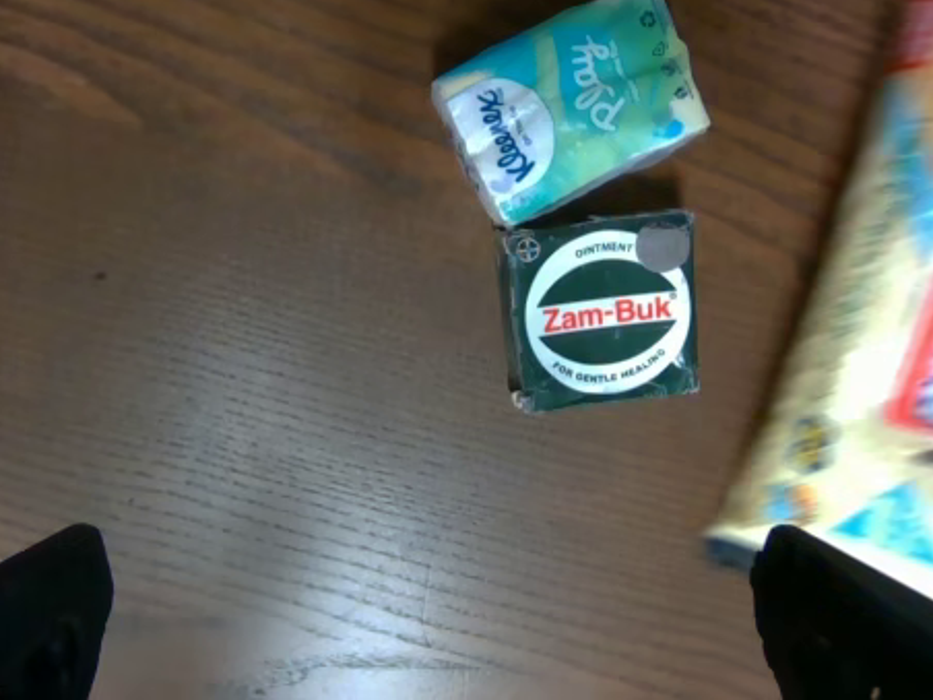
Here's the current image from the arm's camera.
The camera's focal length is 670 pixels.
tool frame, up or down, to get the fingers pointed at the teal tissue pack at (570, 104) You'd move up.
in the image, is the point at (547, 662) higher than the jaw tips No.
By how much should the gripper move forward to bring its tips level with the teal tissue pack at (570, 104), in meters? Approx. 0.141 meters.
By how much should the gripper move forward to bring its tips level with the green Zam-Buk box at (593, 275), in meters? Approx. 0.137 meters.
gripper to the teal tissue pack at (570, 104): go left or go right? Easy: right.
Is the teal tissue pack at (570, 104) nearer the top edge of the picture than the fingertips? Yes.
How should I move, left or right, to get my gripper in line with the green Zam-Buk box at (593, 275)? Right.
